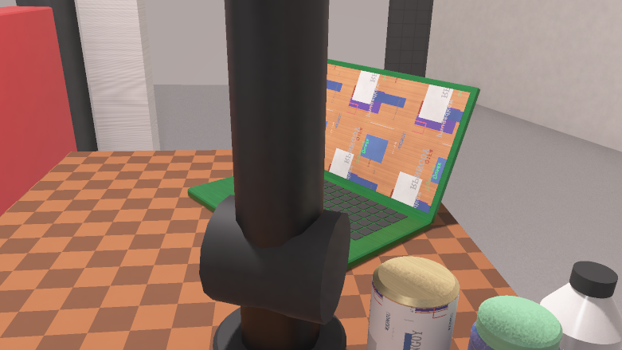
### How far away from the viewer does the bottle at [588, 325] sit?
About 342 millimeters

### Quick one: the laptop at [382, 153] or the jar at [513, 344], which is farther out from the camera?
The laptop

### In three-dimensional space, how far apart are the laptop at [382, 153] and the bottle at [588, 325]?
About 458 millimeters

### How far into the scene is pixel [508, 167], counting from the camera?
About 2683 millimeters

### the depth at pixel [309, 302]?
About 353 millimeters

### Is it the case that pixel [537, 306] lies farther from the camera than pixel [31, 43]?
Nope

